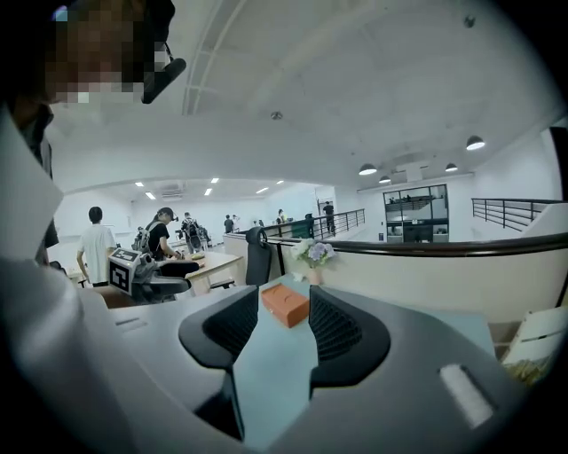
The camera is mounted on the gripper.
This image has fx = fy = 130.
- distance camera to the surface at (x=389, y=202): 5.71 meters
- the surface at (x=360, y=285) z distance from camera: 0.62 meters
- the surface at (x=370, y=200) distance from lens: 6.34 meters
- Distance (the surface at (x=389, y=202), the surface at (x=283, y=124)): 6.15 meters
